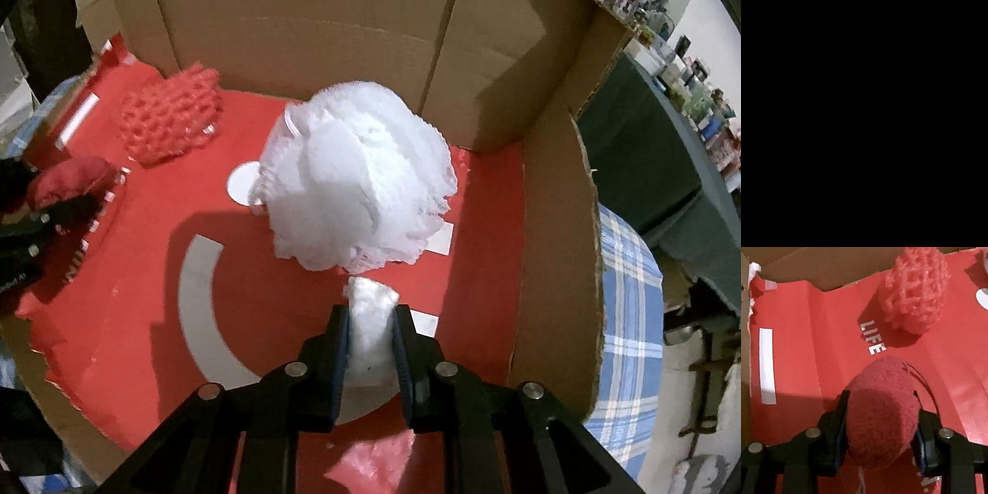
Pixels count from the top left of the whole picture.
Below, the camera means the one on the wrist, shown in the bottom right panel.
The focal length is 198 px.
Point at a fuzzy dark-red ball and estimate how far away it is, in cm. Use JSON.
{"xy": [881, 413], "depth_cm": 7.8}
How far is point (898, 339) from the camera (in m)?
0.158
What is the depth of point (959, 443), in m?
0.069
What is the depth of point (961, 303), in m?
0.165
